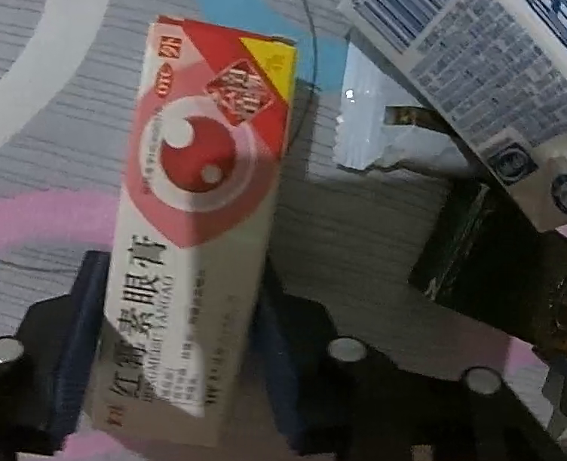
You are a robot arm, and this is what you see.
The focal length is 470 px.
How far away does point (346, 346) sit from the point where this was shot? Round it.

~9 centimeters

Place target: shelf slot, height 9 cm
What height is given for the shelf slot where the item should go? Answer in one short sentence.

The shelf slot's height is given as 9 cm.

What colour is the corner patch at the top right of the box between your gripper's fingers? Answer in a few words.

Bright yellow

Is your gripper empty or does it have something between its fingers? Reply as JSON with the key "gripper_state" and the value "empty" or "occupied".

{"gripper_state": "occupied"}

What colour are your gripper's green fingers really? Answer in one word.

Black

